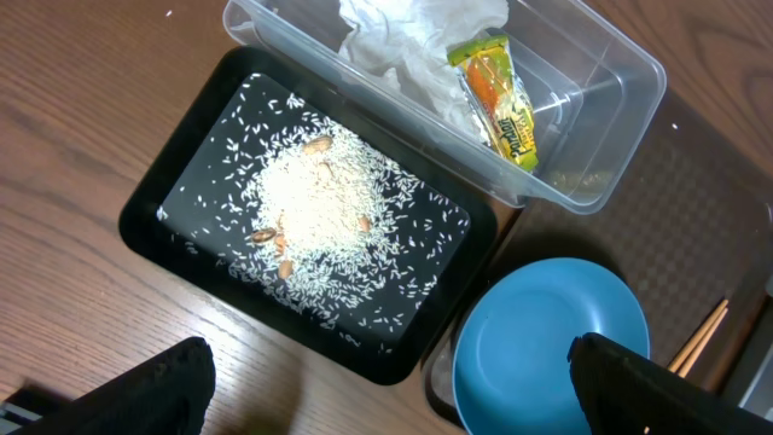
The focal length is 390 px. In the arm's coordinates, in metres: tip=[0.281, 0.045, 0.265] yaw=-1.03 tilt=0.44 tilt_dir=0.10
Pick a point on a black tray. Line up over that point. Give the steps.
Black tray: at (162, 243)
Going straight down, the gripper lands at: (329, 237)
Offset right in the picture ≈ -0.143 m
Offset up in the picture ≈ -0.004 m
Picture right, in the arm's axes = (cos(yaw), sin(yaw)) = (cos(-1.03), sin(-1.03)) = (0.515, -0.857)
Picture up, in the arm's axes = (-sin(yaw), cos(yaw)) = (0.857, 0.515)
Move = offset right * picture right + offset up * picture up = -0.143 * (0.515, -0.857) + (-0.004) * (0.857, 0.515) = (-0.077, 0.120) m
Goal = tip + move = (0.281, 0.045) + (-0.077, 0.120) = (0.204, 0.165) m
Distance to move = sqrt((-0.077)^2 + 0.120^2) = 0.143 m
Already lined up (within 0.02 m)? 0.143 >= 0.02, so no
